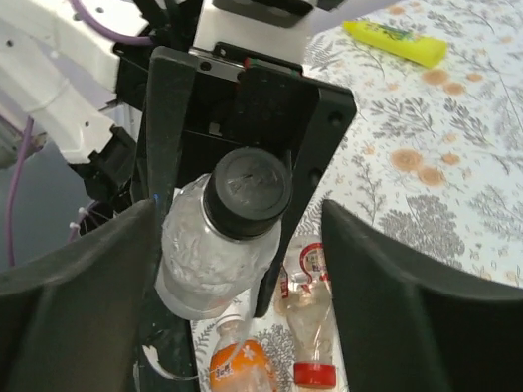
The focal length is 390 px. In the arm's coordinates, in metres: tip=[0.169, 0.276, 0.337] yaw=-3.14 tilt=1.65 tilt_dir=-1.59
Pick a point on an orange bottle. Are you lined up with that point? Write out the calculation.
Orange bottle: at (251, 373)
Spot straight below the gripper: (237, 208)
Gap right in the picture ~ -0.064 m (measured in the arm's xy plane; from this camera angle, the point appears right of the landing spot)
Gap up in the picture ~ 0.018 m (measured in the arm's xy plane; from this camera angle, the point appears below the landing spot)
Picture right, in the arm's axes = (cos(yaw), sin(yaw)) = (cos(-3.14), sin(-3.14)) = (-1.000, -0.002)
Picture up, in the arm's axes = (-sin(yaw), cos(yaw)) = (0.002, -1.000)
Move = gap right * picture right + gap up * picture up = -0.064 * (-1.000, -0.002) + 0.018 * (0.002, -1.000) = (0.064, -0.018) m
Goal = tip + move = (0.169, 0.276) + (0.064, -0.018) = (0.233, 0.258) m
Length of the move = sqrt(0.064**2 + (-0.018)**2) = 0.066 m
Lined up (within 0.02 m)? 0.066 >= 0.02, so no
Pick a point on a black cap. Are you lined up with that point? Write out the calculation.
Black cap: at (248, 189)
Spot straight below the gripper: (237, 208)
Gap right in the picture ~ 0.008 m
Gap up in the picture ~ -0.003 m
Picture right, in the arm's axes = (cos(yaw), sin(yaw)) = (cos(-3.14), sin(-3.14)) = (-1.000, -0.002)
Picture up, in the arm's axes = (-sin(yaw), cos(yaw)) = (0.002, -1.000)
Move = gap right * picture right + gap up * picture up = 0.008 * (-1.000, -0.002) + (-0.003) * (0.002, -1.000) = (-0.008, 0.003) m
Goal = tip + move = (0.169, 0.276) + (-0.008, 0.003) = (0.161, 0.279) m
Length of the move = sqrt((-0.008)**2 + 0.003**2) = 0.009 m
Lined up (within 0.02 m)? 0.009 < 0.02, so yes
